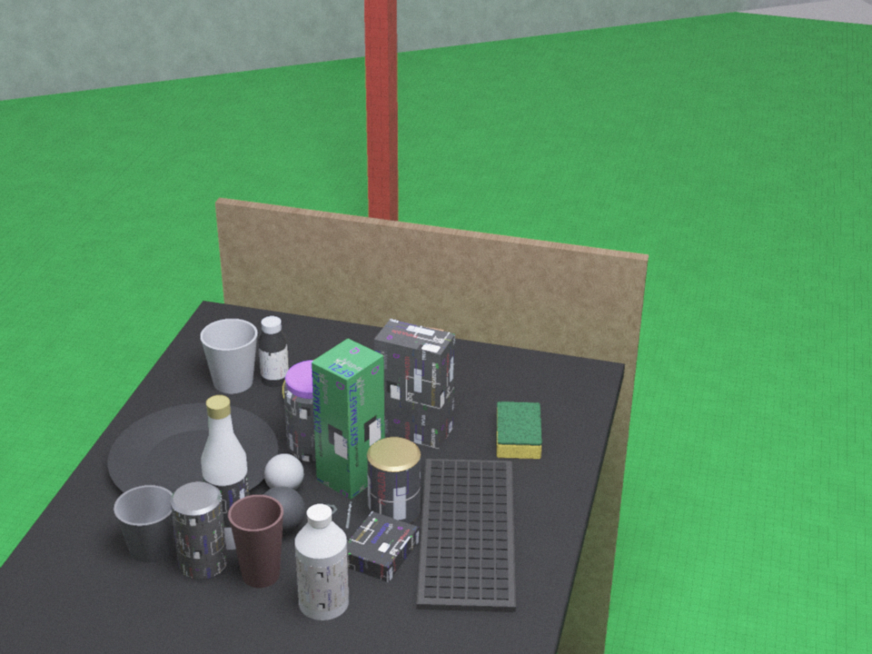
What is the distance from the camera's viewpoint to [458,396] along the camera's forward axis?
2.164m

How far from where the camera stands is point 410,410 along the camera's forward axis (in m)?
2.031

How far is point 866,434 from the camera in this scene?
344.6cm

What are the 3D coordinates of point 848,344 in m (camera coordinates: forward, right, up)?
(3.792, 1.165, -0.050)

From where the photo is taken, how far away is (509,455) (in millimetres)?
2029

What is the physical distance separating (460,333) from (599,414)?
15.61 inches

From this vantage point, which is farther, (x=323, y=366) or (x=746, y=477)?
(x=746, y=477)

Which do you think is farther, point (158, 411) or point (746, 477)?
point (746, 477)

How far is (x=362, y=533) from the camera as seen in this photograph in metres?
1.847

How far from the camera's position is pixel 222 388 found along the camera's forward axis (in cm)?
216.1

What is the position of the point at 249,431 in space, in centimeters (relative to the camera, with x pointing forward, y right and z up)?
(206.3, -28.7, -16.1)

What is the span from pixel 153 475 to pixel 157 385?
0.235m

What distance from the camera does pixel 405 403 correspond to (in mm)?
2028

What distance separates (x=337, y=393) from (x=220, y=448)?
184mm

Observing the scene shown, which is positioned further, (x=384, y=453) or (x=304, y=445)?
(x=304, y=445)

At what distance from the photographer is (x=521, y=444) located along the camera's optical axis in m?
2.016

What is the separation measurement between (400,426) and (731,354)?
190.6cm
